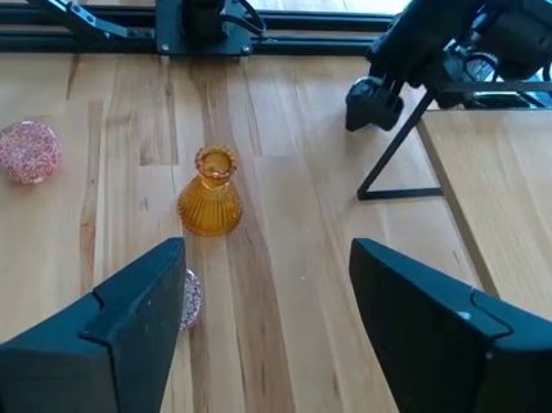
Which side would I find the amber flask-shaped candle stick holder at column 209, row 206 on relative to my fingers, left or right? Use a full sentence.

To center on the amber flask-shaped candle stick holder at column 209, row 206, the arm must translate left.

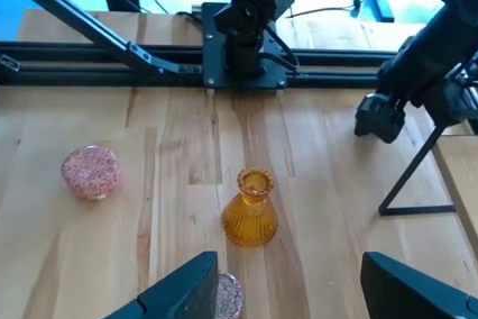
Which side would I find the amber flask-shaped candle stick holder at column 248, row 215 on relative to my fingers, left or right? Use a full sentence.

To center on the amber flask-shaped candle stick holder at column 248, row 215, the arm must translate left.

